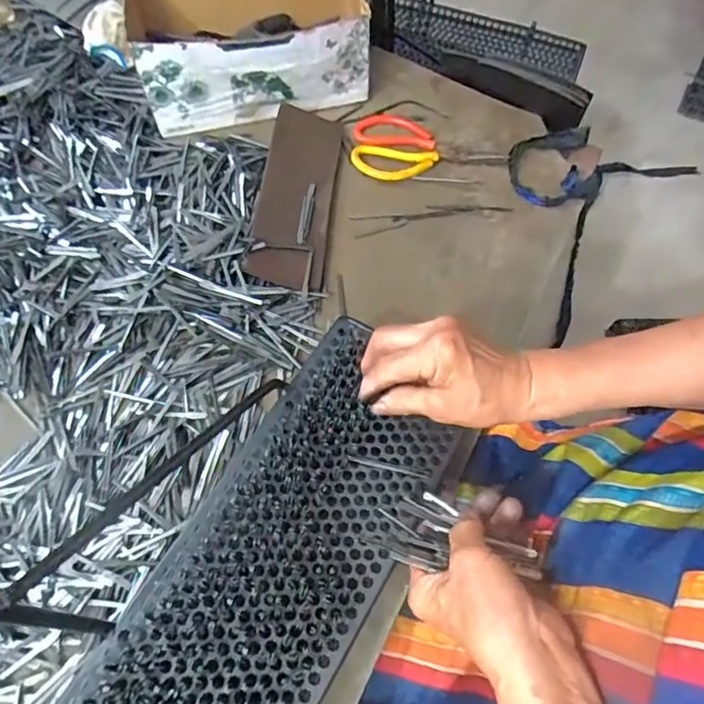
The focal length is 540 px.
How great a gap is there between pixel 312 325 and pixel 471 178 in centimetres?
28.0

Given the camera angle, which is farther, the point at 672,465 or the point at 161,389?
the point at 161,389

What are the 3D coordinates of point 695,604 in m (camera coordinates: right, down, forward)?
(0.162, 0.119, 0.256)

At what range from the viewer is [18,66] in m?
0.71

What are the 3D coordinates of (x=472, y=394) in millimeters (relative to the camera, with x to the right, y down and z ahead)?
(81, 29, 369)

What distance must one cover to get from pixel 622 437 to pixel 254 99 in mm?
567

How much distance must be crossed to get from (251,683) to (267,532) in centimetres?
9.7

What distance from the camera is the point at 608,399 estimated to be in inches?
14.81

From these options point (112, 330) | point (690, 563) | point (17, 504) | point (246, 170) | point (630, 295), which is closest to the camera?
point (690, 563)

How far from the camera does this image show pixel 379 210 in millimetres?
641

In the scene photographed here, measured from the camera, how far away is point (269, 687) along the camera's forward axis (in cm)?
34.6

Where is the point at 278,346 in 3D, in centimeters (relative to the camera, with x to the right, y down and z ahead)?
(-7.5, -0.5, 54.1)

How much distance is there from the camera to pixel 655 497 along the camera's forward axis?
1.149 feet

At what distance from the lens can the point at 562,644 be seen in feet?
0.96

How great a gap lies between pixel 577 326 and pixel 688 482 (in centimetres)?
93.5

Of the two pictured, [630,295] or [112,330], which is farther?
[630,295]

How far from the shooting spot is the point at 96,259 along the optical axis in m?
0.58

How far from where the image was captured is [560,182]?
0.66m

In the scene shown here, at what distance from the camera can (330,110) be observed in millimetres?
707

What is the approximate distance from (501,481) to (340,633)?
208mm

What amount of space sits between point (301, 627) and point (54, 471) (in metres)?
0.26

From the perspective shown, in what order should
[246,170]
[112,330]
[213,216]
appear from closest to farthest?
1. [112,330]
2. [213,216]
3. [246,170]

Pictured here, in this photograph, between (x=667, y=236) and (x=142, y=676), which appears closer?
(x=142, y=676)
